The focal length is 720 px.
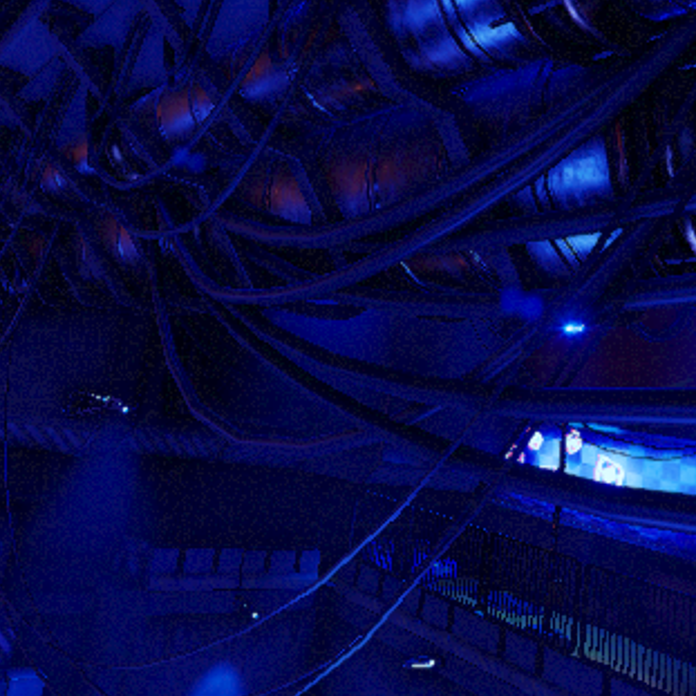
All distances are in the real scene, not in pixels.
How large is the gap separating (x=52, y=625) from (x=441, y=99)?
60.0 feet

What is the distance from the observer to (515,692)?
16.5 meters

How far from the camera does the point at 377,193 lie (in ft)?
16.4

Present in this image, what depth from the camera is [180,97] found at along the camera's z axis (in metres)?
5.44

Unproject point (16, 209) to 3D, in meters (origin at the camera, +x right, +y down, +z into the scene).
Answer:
(-4.73, -2.02, 9.90)

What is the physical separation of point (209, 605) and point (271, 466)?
4.45m

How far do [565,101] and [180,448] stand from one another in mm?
18124

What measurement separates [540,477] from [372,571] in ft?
58.4

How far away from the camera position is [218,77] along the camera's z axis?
4566 mm

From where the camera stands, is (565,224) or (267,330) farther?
(267,330)

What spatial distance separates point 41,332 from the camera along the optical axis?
625 inches

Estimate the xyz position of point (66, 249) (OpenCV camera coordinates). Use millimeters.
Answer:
(-4284, -1544, 10646)

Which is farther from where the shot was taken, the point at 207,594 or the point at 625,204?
the point at 207,594

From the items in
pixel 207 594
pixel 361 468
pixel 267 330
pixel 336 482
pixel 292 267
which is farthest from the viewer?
pixel 336 482

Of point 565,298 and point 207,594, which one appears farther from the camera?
point 207,594

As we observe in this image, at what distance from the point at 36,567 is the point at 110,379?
5.18 m

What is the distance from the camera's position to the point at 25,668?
17.0 m

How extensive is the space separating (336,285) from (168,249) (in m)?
3.89

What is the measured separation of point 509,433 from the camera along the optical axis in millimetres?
25597

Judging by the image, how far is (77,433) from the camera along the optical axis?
16769 millimetres

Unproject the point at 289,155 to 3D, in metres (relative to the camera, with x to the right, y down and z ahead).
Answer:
(-0.42, -1.40, 4.96)

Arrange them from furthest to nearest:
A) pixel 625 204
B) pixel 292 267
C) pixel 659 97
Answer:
1. pixel 292 267
2. pixel 659 97
3. pixel 625 204

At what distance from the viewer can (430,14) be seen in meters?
3.33
